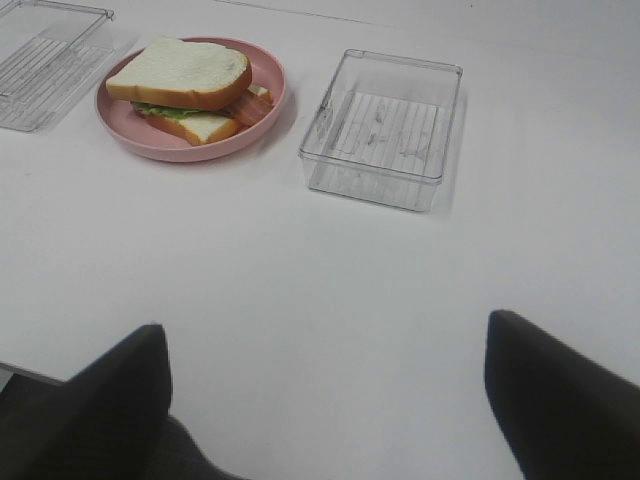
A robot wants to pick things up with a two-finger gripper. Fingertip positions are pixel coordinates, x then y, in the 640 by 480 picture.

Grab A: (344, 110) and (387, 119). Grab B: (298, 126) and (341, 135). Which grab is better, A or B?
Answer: B

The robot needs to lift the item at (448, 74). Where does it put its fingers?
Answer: [[306, 114], [349, 112]]

